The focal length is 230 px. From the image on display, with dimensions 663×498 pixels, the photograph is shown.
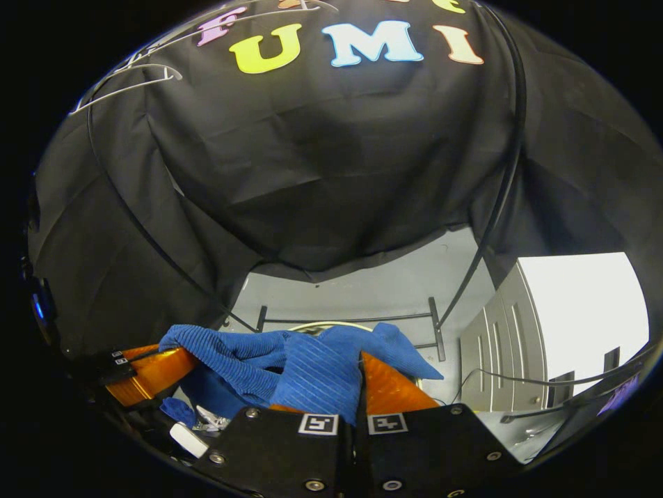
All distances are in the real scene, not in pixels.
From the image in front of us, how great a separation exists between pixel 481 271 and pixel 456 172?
1.704ft

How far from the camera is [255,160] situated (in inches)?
27.15

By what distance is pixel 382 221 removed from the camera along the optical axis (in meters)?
0.848

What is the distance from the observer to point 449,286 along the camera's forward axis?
0.818m

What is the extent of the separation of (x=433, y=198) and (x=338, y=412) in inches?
35.17

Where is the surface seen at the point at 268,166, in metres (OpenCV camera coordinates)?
(-0.225, -0.325, 0.702)

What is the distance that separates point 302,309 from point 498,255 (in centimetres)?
97.6

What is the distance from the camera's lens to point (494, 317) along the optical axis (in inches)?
15.52

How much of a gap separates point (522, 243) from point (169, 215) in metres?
1.505

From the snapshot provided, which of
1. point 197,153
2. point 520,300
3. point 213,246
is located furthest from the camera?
point 213,246

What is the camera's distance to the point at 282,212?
81.2 centimetres

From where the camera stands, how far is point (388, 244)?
0.939 m

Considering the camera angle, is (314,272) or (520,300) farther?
(314,272)

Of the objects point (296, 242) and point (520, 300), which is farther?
point (296, 242)

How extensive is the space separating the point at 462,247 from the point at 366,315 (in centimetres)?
59.0

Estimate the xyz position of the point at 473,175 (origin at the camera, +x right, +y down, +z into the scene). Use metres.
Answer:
(0.581, -0.354, 0.741)

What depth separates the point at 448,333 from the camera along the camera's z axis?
68.7 cm

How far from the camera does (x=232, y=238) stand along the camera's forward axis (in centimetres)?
96.5

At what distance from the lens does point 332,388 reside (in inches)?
3.74

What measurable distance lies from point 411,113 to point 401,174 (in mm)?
254

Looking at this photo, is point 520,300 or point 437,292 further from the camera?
point 437,292

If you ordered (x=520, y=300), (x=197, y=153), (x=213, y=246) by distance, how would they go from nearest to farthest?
1. (x=520, y=300)
2. (x=197, y=153)
3. (x=213, y=246)

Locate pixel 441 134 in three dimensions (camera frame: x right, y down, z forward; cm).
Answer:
(36.6, -45.5, 60.3)
